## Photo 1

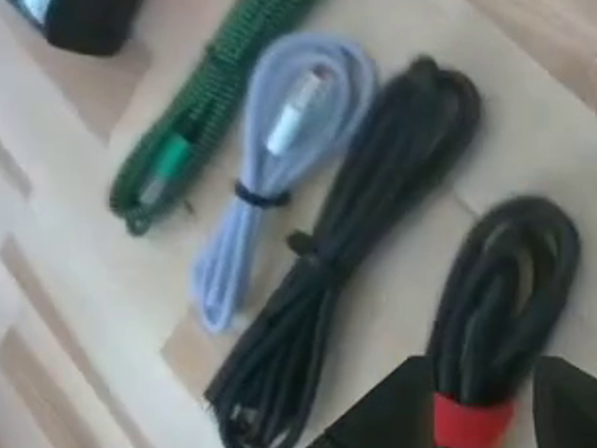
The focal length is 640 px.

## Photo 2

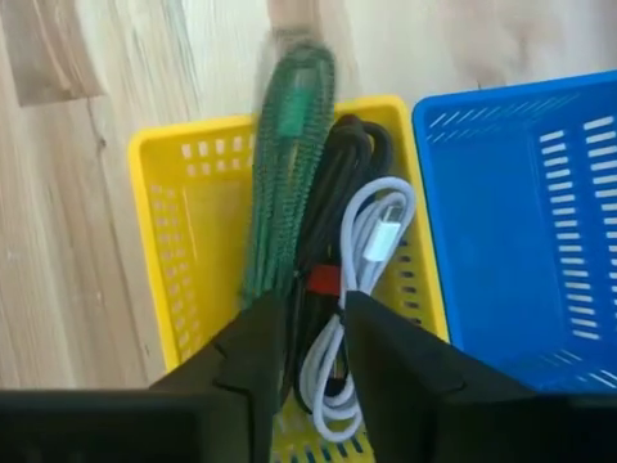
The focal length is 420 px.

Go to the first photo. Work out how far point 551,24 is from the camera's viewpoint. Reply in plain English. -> Point 551,24 lies at roughly 6.7 inches from the camera.
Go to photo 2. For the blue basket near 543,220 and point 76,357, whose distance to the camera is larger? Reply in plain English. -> Between the blue basket near 543,220 and point 76,357, the more distant from the lens is the blue basket near 543,220.
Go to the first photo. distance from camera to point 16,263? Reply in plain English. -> Seen from the camera, point 16,263 lies at a depth of 12.5 inches.
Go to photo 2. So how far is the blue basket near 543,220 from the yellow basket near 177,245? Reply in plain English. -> From the blue basket near 543,220 to the yellow basket near 177,245 it is 8.1 inches.
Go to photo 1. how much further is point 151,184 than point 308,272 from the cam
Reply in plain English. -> Relative to the camera, point 151,184 is deeper than point 308,272 by 1.7 inches.
